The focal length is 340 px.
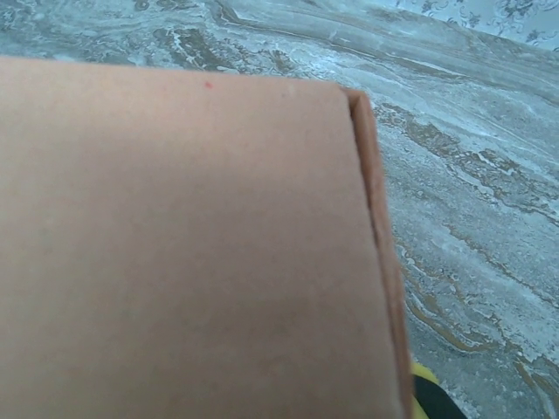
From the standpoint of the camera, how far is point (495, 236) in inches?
6.70

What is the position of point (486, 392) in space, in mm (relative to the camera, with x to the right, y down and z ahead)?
(75, 66, 123)

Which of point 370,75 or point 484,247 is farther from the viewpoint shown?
point 370,75

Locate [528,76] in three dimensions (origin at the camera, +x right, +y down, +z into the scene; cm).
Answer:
(21.4, -11.5, 29.2)

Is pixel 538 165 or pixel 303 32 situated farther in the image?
pixel 303 32

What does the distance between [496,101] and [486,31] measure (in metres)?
0.173

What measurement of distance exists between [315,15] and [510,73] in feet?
0.581

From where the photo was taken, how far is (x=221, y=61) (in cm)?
23.6

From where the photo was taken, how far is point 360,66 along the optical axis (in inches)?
10.23

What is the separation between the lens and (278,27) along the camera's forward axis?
0.282m

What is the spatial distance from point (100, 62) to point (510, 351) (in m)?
0.268

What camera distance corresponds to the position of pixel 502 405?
4.75 inches

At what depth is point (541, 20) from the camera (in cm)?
35.2

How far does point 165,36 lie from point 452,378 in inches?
10.63

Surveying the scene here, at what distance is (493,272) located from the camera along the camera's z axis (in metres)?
0.157

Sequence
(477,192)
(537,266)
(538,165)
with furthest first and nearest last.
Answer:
(538,165) → (477,192) → (537,266)

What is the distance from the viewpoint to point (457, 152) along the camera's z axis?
8.26 inches
